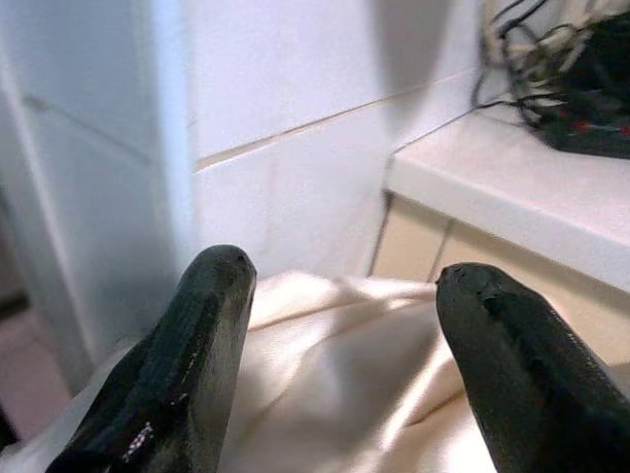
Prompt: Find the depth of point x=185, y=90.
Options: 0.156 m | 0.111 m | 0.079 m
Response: 0.156 m

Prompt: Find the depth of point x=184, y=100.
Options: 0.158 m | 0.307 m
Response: 0.158 m

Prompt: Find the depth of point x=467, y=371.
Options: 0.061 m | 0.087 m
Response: 0.087 m

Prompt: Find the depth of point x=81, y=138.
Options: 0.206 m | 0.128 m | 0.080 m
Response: 0.206 m

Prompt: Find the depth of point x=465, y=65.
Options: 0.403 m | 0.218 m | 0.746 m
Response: 0.403 m

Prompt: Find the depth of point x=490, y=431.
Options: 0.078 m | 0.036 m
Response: 0.078 m

